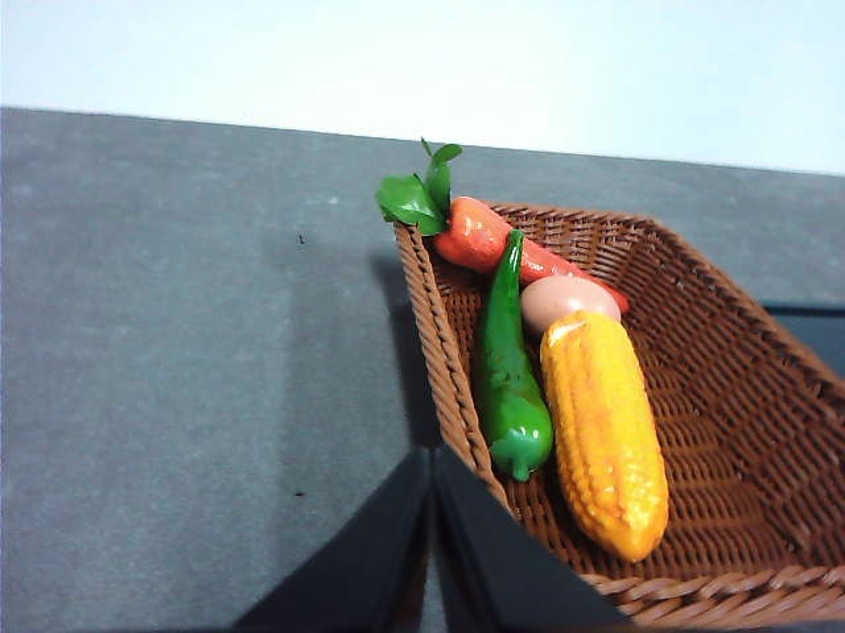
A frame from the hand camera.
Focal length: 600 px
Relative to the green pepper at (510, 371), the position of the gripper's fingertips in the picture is lower.
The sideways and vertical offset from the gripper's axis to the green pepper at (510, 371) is 3.7 cm right and 5.7 cm down.
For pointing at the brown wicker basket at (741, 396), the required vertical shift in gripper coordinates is down.
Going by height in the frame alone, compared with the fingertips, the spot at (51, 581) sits lower.
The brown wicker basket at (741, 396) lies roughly 25.6 cm from the fingertips.
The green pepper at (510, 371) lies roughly 17.4 cm from the fingertips.
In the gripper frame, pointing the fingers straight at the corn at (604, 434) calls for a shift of 6.9 cm right and 6.0 cm down.
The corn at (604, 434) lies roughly 14.2 cm from the fingertips.
